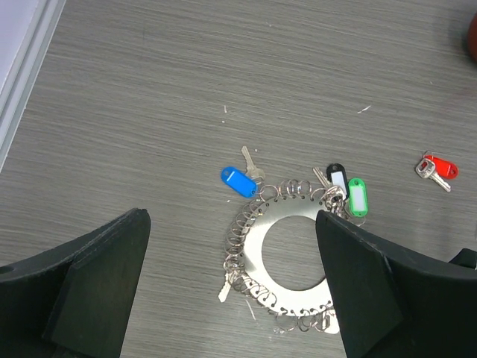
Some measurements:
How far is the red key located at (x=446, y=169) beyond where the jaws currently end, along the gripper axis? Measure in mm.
167 mm.
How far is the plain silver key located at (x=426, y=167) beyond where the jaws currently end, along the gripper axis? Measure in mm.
169 mm.
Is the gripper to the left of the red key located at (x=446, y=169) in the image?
Yes.
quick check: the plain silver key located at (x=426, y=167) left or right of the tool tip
Right.
